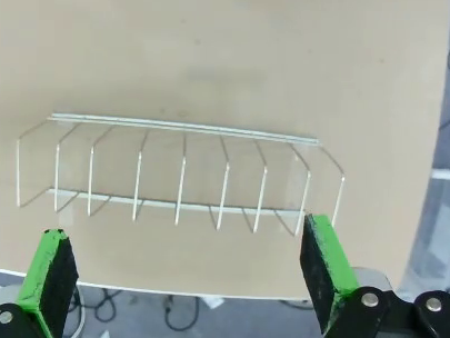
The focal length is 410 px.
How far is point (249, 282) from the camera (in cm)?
47.9
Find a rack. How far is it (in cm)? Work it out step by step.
Location: (252, 175)
Opposite edges: (173, 222), (184, 123)
Apparent size = √((184 − 173)² + (222 − 123)²) = 100 px
True size ≈ 11.6 cm
Distance from the camera = focal length × true size / apparent size = 410 × 11.6 / 100 = 47.6 cm
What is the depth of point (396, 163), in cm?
45.1
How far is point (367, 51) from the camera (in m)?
0.422
